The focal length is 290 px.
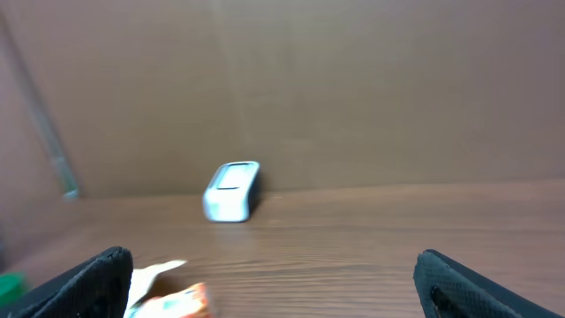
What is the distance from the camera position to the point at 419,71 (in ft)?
1.735

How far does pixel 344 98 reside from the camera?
0.587 meters

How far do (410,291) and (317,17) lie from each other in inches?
19.09

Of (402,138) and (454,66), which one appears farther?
(402,138)

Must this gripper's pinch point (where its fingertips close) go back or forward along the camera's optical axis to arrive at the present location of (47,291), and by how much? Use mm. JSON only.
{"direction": "back", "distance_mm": 33}

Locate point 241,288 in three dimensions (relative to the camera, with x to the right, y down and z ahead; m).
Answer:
(-0.054, 0.184, 0.402)

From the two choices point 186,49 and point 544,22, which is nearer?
point 544,22

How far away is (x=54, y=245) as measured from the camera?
0.638 meters

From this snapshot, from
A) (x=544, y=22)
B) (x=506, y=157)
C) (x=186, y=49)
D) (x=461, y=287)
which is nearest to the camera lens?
(x=461, y=287)

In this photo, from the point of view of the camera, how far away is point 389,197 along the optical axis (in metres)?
0.569

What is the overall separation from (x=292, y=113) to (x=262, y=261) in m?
0.321

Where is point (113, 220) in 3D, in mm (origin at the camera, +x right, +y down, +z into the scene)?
(-417, 156, 712)

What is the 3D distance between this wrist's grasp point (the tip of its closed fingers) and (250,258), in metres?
0.393

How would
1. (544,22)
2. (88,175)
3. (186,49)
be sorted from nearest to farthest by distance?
(544,22) → (186,49) → (88,175)

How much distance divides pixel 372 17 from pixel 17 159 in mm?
1086

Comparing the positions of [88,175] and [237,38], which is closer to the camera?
[237,38]

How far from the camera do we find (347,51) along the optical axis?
55.5cm

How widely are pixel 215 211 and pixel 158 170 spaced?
0.316m

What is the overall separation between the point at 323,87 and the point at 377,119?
0.128 m

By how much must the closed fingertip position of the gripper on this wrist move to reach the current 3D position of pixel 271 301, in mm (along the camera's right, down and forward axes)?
(-11, 151, 274)

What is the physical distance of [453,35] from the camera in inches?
19.48

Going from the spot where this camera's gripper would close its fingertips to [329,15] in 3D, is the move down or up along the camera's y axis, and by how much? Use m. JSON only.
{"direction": "up", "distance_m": 0.305}

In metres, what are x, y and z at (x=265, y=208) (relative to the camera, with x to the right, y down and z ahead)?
(-0.032, 0.111, 0.622)

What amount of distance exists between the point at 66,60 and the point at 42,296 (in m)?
0.935

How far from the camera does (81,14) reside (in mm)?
702

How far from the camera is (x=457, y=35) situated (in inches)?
19.39

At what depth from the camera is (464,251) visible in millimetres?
389
